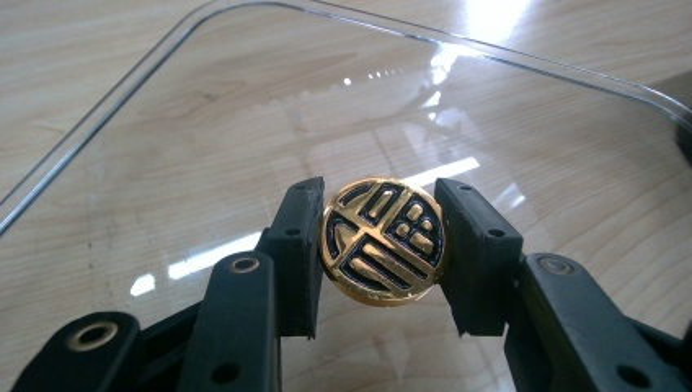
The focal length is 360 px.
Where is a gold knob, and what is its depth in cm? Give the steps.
Position in the image: (381, 242)
Endpoints: (376, 304), (392, 180)
Apparent size = sqrt((392 - 376)**2 + (304 - 180)**2) = 125 px
Real size ~ 3.4 cm
Distance from the camera = focal length * real size / apparent size = 360 * 3.4 / 125 = 9.8 cm
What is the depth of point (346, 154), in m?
0.18
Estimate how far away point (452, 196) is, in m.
0.09
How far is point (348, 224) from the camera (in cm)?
9.5
